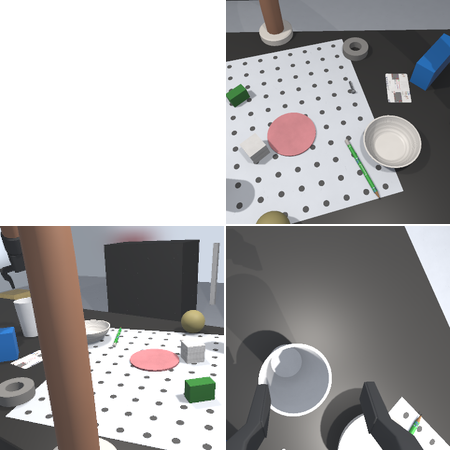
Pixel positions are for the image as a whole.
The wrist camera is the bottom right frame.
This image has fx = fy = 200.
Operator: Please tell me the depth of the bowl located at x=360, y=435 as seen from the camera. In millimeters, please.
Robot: Estimated at 326 mm.
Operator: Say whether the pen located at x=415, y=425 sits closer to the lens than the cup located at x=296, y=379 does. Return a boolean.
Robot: False
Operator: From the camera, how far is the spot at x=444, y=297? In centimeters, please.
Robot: Roughly 130.2 cm from the viewpoint.
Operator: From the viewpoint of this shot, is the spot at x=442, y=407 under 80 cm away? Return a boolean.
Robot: True
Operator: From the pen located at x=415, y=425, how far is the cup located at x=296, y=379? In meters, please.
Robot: Approximately 0.227 m.
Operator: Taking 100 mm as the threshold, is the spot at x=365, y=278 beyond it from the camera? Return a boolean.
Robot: True
